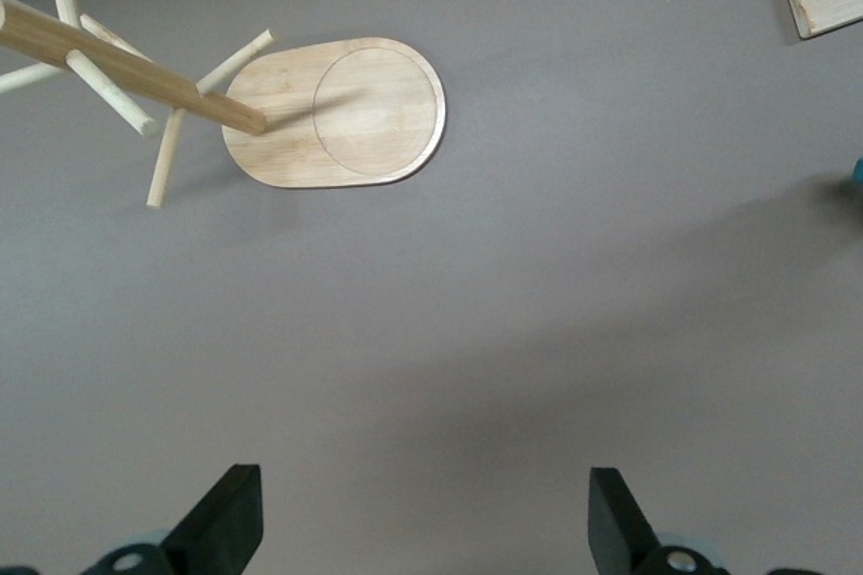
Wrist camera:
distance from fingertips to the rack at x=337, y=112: 43.1 centimetres
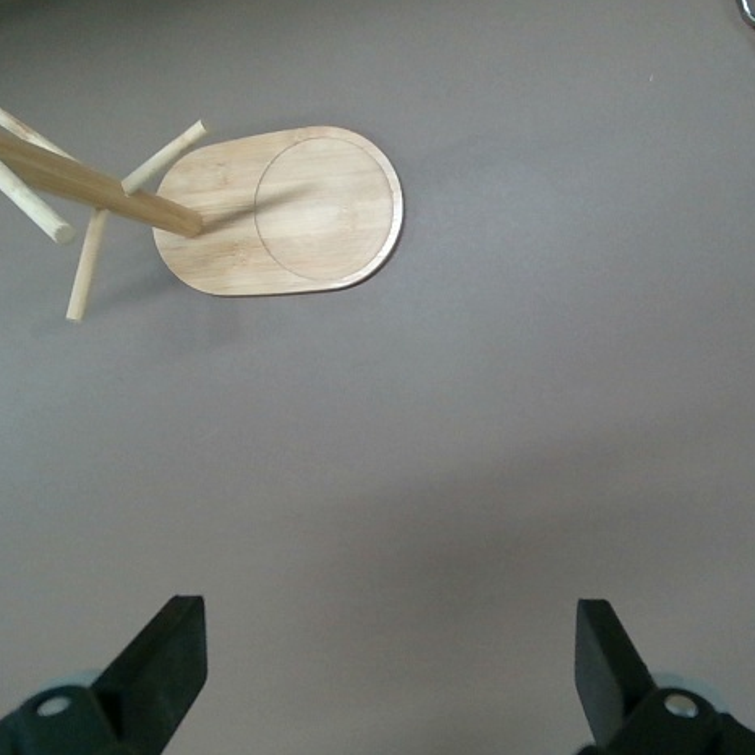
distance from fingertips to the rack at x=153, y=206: 39.3 centimetres
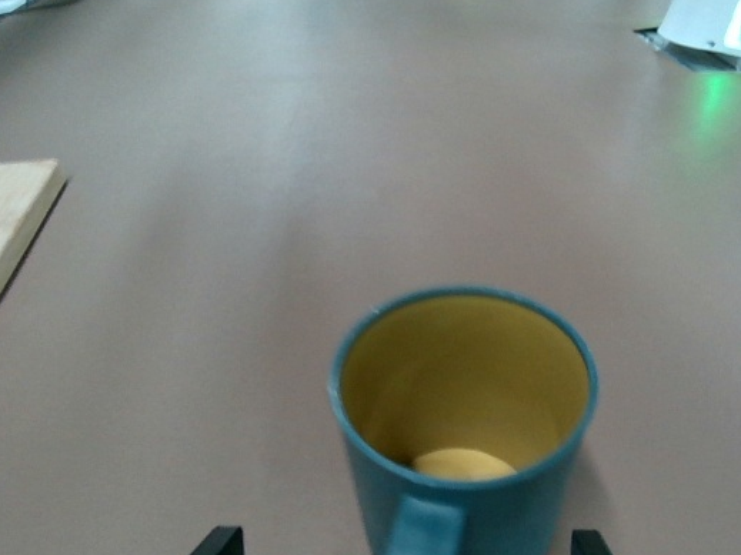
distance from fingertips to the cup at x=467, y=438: 9.1 centimetres
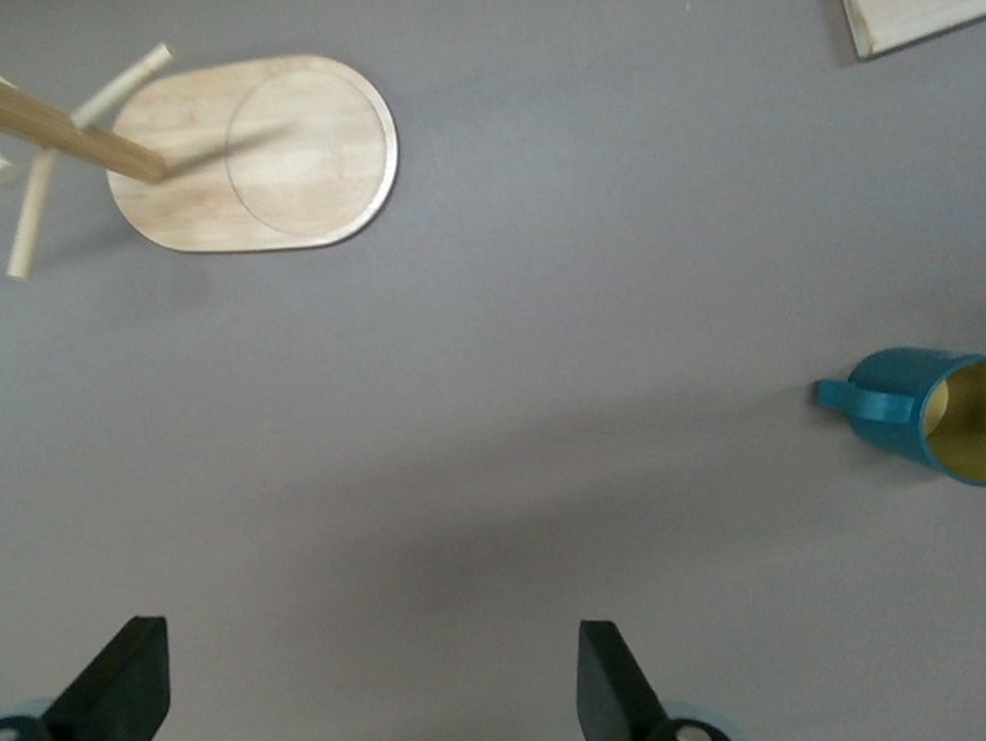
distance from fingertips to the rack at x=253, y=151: 42.3 centimetres
